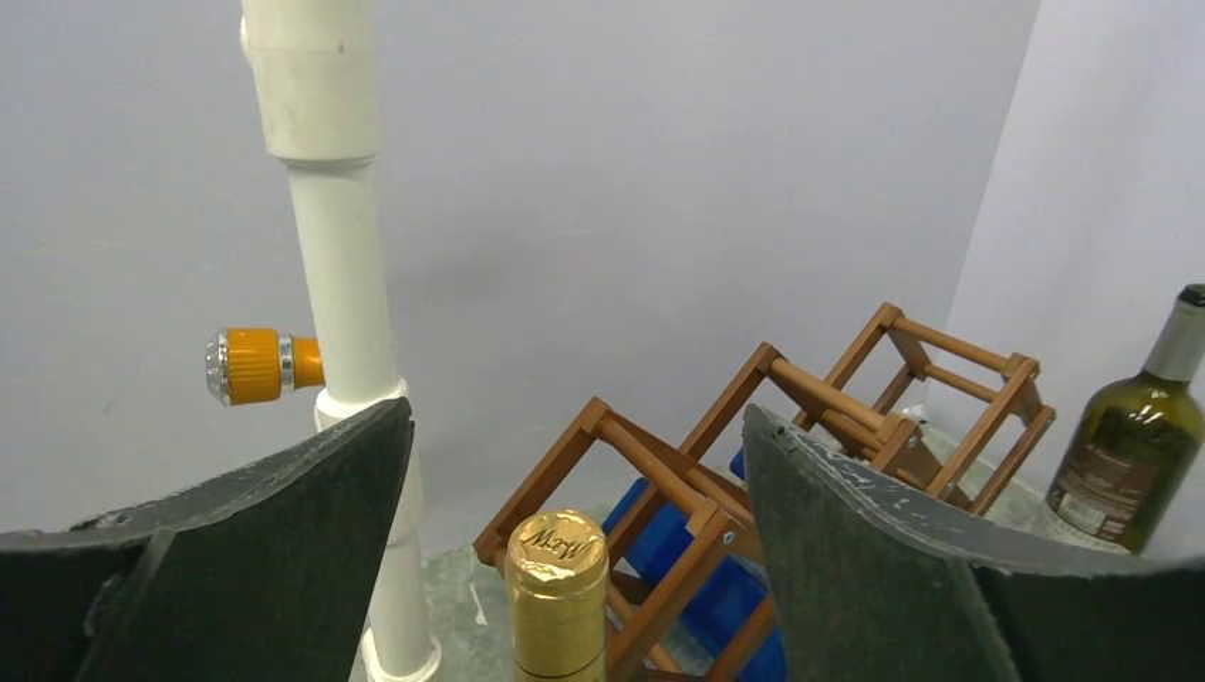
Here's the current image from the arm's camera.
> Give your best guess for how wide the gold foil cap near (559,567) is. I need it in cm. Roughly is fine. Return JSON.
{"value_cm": 3}
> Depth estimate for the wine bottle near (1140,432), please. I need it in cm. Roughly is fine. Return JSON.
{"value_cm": 47}
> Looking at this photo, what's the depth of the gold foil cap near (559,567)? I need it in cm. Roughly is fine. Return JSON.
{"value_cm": 16}
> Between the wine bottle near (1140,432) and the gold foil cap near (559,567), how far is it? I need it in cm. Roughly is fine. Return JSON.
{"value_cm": 52}
